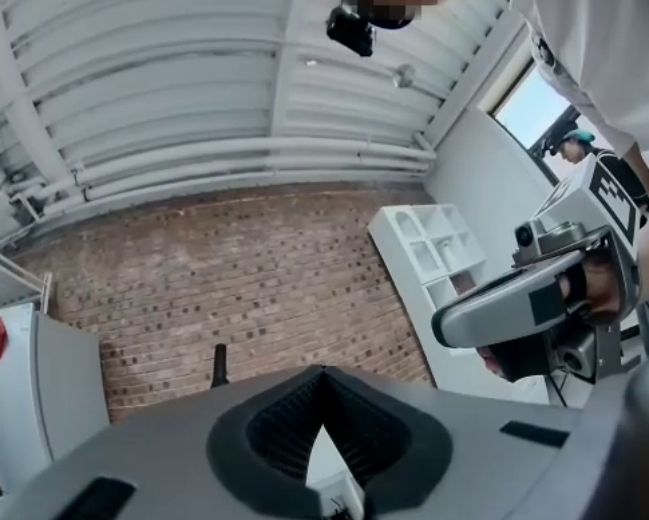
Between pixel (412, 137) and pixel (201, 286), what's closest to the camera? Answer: Of the two, pixel (412, 137) and pixel (201, 286), the one nearest the camera is pixel (201, 286).
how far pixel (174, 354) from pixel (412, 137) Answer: The estimated distance from pixel (412, 137) to pixel (174, 354) is 3147 mm.
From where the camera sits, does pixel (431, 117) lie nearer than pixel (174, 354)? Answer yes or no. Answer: no
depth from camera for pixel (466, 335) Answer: Pixel (466, 335) has a depth from the camera of 101 mm.
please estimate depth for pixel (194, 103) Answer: Judging by eye, pixel (194, 103) is 1150 mm from the camera.
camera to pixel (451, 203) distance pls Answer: The scene depth at pixel (451, 203) is 2139 mm.
